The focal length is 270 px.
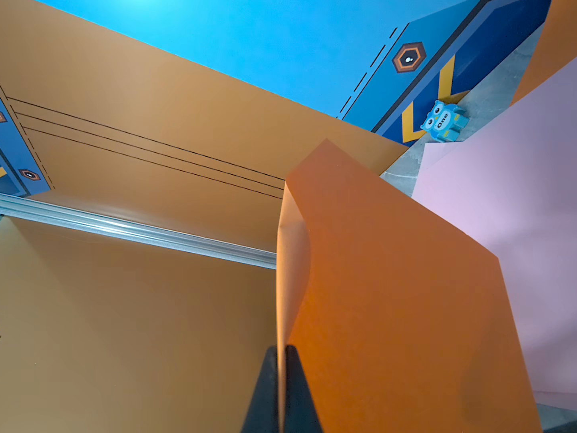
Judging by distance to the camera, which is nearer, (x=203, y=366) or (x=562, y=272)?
(x=562, y=272)

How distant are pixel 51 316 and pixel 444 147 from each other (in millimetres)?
991

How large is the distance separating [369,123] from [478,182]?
20.8 cm

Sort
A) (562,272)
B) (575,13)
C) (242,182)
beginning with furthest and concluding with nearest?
(242,182)
(575,13)
(562,272)

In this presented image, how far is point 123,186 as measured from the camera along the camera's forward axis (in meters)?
0.701

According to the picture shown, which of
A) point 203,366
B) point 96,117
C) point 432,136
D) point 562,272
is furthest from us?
point 203,366

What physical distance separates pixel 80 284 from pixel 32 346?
0.531 ft

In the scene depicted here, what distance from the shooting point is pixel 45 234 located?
2.548 ft

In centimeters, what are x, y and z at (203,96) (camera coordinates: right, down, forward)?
(-15.3, -20.1, 47.2)

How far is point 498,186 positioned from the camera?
0.356m

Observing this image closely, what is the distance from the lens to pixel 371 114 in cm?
49.1

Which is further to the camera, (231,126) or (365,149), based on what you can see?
(365,149)

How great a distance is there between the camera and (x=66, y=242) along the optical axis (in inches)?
31.04

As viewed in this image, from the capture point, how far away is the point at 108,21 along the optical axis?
0.373m

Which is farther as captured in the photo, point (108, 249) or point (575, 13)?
point (108, 249)

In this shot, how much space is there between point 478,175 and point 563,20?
0.601ft

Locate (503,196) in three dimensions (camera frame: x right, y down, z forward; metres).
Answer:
(0.271, -0.024, 0.346)

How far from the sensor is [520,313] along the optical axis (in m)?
0.305

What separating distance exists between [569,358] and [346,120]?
16.11 inches

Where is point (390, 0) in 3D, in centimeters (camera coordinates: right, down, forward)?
(13.3, -26.5, 34.7)

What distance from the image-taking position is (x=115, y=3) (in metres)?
0.353

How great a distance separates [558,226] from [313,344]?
32.2 centimetres

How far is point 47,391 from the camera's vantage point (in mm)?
647
